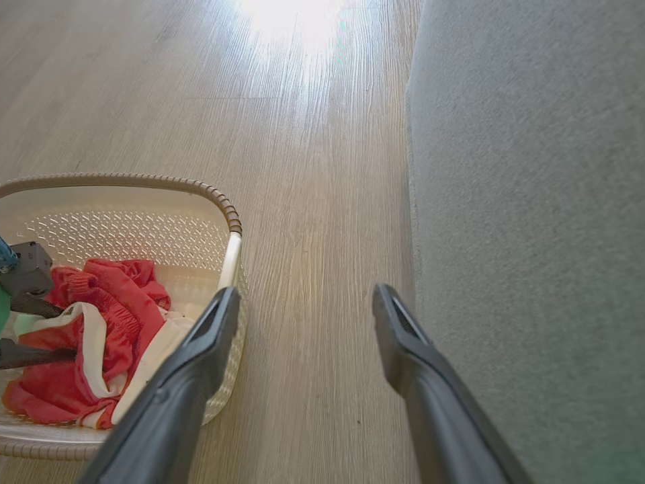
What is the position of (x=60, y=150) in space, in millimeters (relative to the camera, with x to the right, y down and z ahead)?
(-459, -160, 551)

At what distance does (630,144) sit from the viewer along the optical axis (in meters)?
0.105

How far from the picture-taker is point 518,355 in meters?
0.138

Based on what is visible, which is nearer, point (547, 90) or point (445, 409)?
point (445, 409)

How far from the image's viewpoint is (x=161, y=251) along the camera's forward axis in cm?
34.8

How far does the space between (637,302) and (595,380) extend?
0.085ft

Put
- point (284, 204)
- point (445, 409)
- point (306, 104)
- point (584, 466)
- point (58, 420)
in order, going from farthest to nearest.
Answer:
point (306, 104) → point (284, 204) → point (58, 420) → point (584, 466) → point (445, 409)

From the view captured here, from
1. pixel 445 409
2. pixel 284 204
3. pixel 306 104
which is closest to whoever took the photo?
pixel 445 409

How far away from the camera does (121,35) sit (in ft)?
2.388

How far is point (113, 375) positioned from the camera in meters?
0.307

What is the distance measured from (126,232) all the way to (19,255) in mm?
91

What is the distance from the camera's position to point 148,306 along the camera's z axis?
343mm

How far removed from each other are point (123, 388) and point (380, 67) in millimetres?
637

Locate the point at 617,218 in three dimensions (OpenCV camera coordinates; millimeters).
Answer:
(89, -7, 105)

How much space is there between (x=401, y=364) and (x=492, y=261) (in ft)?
0.353

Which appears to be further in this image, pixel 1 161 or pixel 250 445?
pixel 1 161

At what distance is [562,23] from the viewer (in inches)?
5.56

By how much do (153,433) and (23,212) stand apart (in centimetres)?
35.9

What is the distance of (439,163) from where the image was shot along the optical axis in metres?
0.265

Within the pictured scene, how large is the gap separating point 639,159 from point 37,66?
100.7 centimetres

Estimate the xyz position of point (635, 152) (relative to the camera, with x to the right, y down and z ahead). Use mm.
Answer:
(94, -27, 103)

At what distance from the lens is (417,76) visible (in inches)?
14.34

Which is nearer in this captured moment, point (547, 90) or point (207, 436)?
point (547, 90)
